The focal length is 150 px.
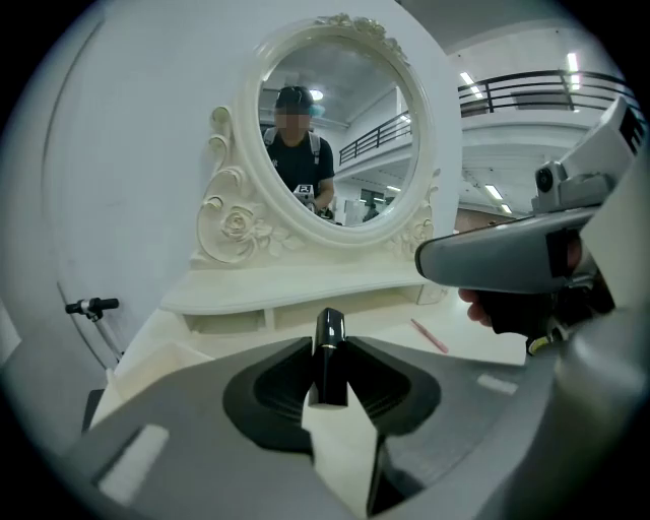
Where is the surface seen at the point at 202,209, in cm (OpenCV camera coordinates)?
(-23.3, -9.9, 23.0)

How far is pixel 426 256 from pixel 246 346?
28.3 centimetres

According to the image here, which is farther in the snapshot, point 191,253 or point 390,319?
point 390,319

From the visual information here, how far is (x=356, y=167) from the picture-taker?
4.738 meters

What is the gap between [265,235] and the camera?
298 mm

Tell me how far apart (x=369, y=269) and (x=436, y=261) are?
322mm

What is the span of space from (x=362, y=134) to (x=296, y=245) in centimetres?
594.6

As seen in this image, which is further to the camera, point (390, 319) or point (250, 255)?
point (390, 319)

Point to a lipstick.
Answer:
(329, 341)

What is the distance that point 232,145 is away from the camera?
21.2 cm

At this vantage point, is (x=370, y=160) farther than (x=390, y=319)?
Yes

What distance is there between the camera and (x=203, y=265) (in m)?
0.265

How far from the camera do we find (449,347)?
0.242 m

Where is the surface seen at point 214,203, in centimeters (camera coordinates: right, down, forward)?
(-21.2, -11.1, 23.8)

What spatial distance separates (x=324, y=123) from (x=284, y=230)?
6.441m

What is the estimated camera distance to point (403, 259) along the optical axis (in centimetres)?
46.8

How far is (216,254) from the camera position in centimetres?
26.8

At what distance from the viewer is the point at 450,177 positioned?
1.645 ft
